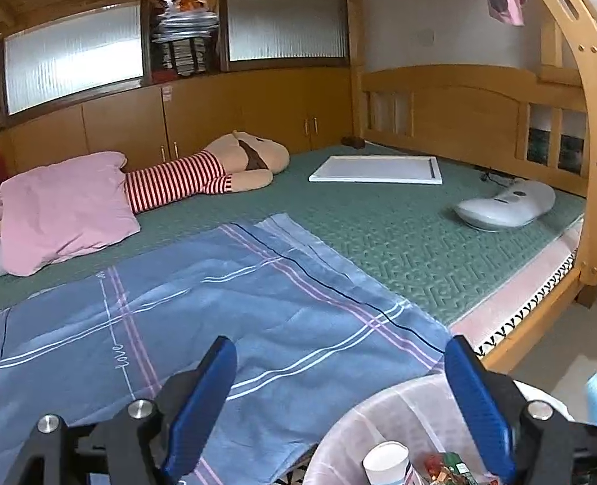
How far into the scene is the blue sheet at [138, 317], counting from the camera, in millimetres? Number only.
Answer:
595
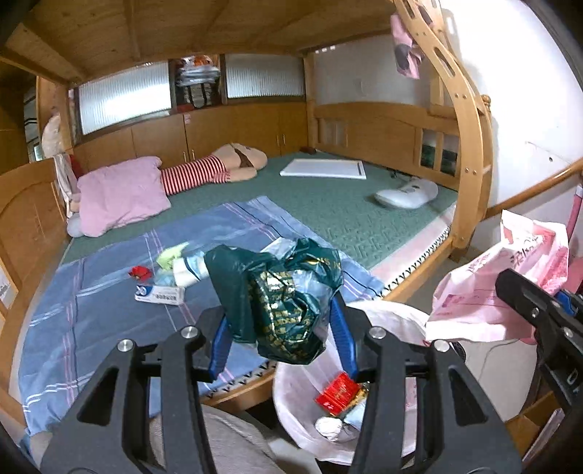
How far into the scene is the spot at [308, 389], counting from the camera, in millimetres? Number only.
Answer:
336
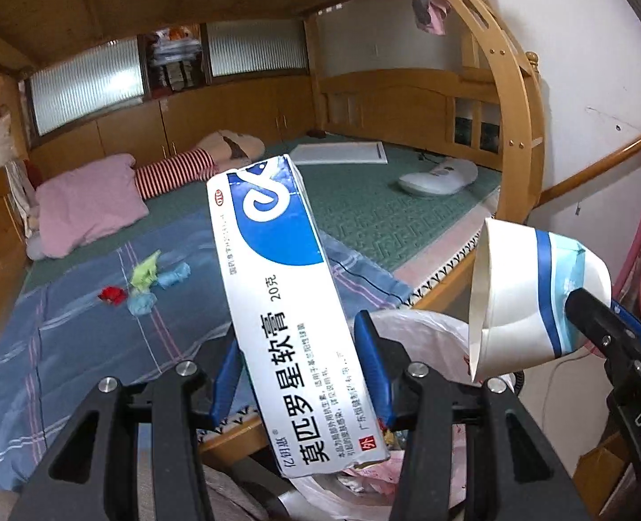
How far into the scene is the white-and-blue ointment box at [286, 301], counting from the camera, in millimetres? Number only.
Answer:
83
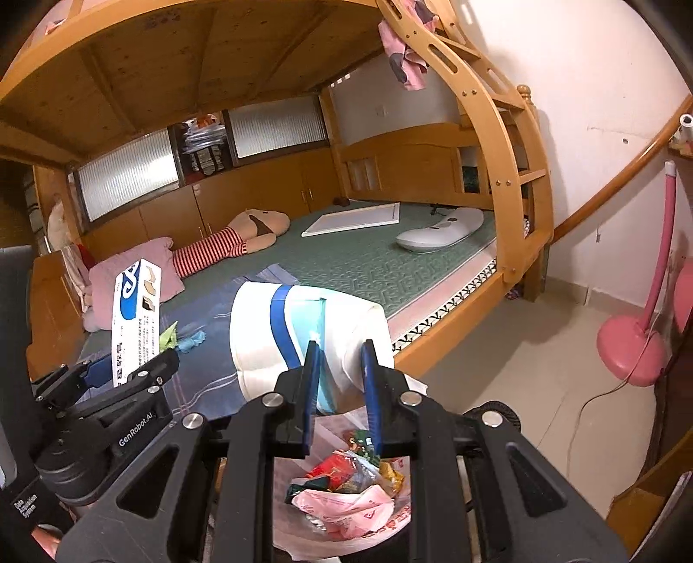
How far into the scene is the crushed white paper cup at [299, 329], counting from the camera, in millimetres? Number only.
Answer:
132
